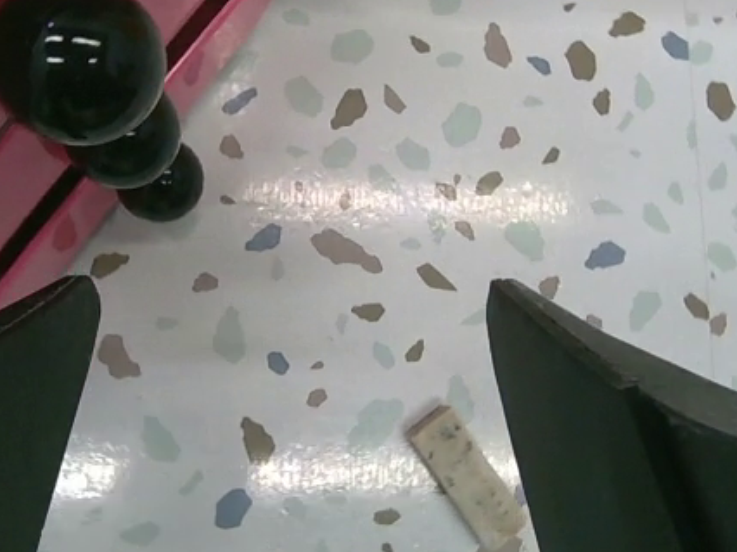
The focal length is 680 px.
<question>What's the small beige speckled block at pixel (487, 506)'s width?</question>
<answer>Just about 20 millimetres.</answer>
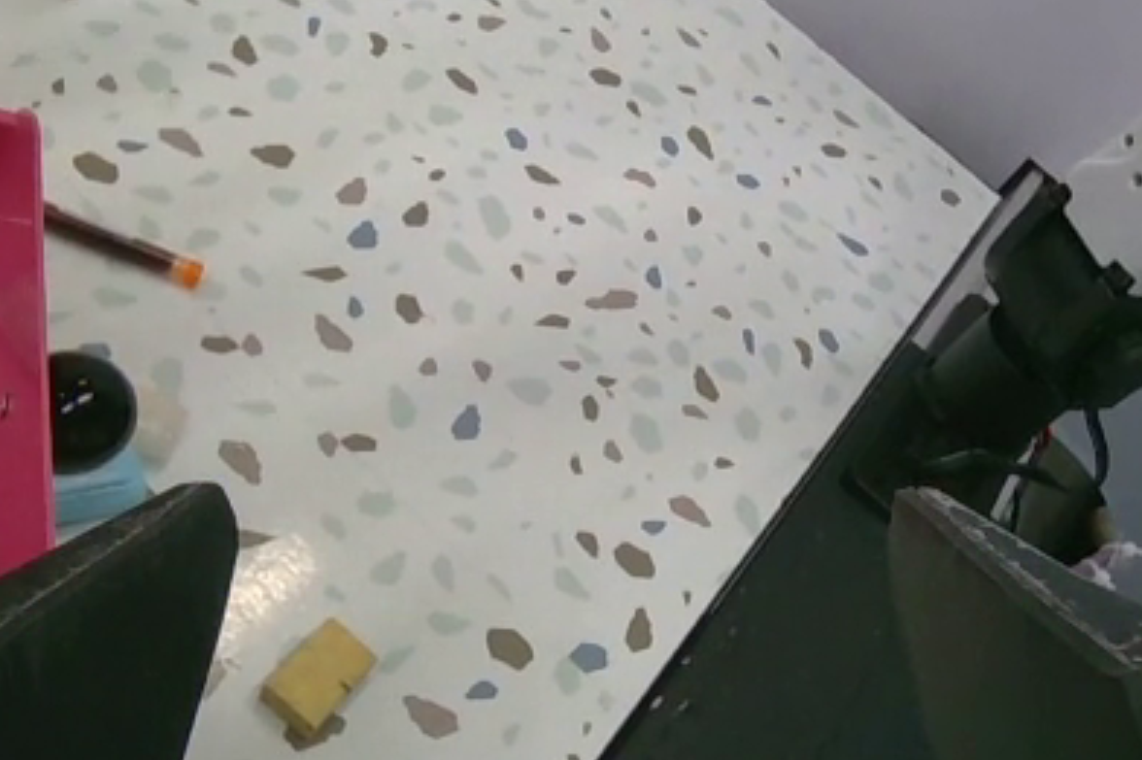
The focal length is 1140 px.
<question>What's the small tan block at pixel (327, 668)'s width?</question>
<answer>Just about 23 millimetres.</answer>
